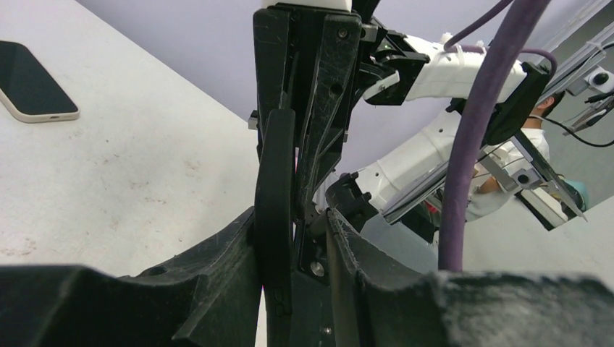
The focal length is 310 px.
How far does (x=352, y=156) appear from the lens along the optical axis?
2.780ft

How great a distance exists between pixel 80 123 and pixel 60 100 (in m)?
0.038

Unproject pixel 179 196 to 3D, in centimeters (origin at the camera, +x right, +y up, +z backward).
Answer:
(-19.0, -2.8, -47.2)

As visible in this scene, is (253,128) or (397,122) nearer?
(253,128)

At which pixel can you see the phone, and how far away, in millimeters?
(32, 79), 427 millimeters

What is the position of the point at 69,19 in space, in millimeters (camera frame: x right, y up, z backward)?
(-449, 301, -588)

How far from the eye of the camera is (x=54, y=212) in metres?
0.342

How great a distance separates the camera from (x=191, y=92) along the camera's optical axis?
0.692m

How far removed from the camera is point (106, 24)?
655 mm

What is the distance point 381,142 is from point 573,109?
44.3 centimetres

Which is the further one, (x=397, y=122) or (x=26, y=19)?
(x=397, y=122)

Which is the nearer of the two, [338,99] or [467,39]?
[338,99]

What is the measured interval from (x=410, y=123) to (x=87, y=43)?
2.322 feet

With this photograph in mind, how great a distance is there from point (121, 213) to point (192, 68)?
0.467m

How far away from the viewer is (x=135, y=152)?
47.3 centimetres

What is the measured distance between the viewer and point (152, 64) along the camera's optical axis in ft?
2.187

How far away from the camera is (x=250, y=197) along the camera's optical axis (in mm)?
576

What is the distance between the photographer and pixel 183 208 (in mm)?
460
